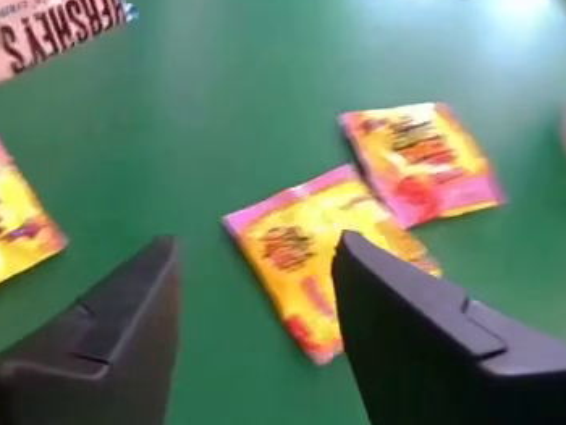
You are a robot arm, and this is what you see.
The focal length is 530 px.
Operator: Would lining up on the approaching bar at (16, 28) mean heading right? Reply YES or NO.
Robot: NO
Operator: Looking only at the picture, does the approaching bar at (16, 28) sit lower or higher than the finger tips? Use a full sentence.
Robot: The approaching bar at (16, 28) is higher in the picture.
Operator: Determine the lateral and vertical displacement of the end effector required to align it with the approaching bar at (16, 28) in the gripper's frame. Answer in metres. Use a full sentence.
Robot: The sideways and vertical offset from the gripper's axis to the approaching bar at (16, 28) is 0.068 metres to the left and 0.040 metres up.
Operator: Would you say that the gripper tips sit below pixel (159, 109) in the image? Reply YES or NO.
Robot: YES.
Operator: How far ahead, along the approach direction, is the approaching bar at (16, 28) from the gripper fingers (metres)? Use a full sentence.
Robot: The approaching bar at (16, 28) lies ahead of the gripper tips, along the gripper axis, by 0.060 metres.
